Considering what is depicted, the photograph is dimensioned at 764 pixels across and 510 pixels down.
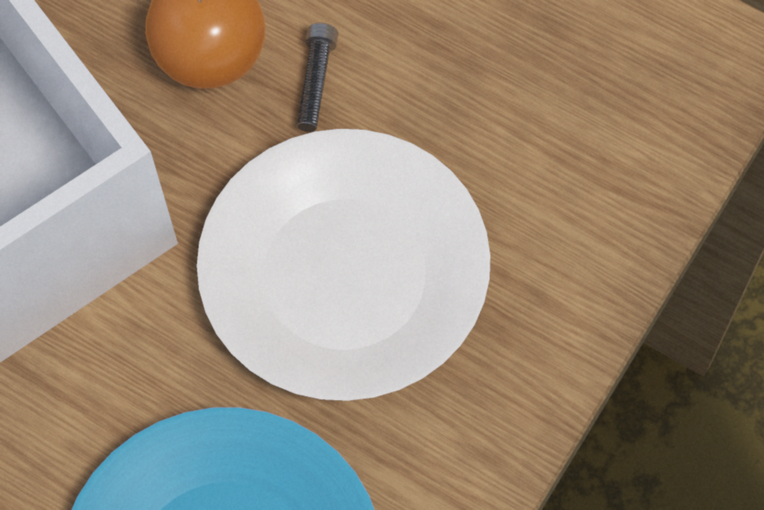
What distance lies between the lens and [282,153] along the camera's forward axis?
40.65 inches

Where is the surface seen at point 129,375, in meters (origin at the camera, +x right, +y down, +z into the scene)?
(-0.140, 0.067, 1.005)

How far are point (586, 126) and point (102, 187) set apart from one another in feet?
0.979

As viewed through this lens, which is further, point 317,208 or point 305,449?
point 317,208

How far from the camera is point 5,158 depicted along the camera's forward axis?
3.456 feet

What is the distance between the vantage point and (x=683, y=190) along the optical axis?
1044mm

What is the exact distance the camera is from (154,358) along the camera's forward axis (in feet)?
3.309

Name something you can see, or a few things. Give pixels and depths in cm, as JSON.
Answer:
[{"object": "plate", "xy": [343, 264], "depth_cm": 102.4}]

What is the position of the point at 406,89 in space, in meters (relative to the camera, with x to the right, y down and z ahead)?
(0.014, -0.097, 1.071)

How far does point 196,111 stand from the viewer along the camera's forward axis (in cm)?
106.7

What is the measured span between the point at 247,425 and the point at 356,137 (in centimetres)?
17.9

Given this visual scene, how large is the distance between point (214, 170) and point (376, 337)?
14.1 cm

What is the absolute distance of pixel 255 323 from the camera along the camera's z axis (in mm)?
1004

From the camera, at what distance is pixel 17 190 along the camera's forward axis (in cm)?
104.6

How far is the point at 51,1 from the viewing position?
109.7cm

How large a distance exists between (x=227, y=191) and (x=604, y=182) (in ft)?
0.711

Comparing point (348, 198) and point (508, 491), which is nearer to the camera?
point (508, 491)
